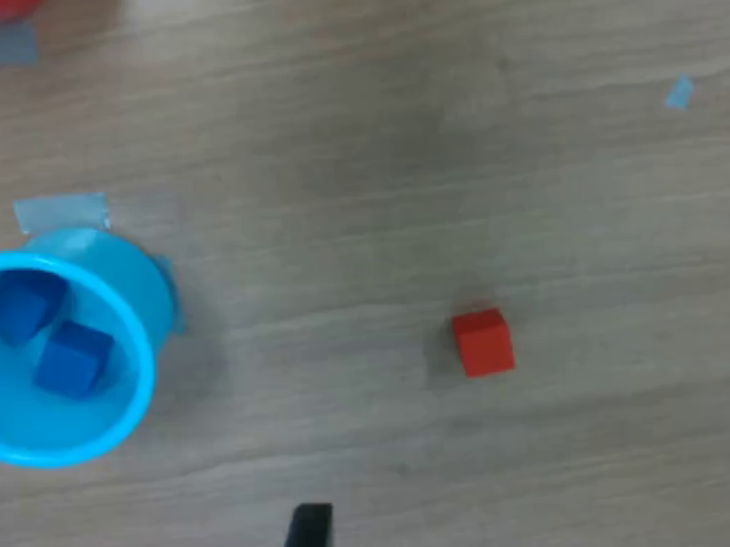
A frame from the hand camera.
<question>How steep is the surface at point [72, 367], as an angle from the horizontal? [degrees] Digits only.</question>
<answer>5</answer>
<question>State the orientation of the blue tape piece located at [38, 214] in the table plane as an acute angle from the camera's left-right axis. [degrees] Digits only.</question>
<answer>3</answer>
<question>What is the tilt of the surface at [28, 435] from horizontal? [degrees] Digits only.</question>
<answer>85</answer>
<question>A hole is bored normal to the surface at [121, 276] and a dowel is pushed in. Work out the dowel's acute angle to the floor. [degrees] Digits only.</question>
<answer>9</answer>
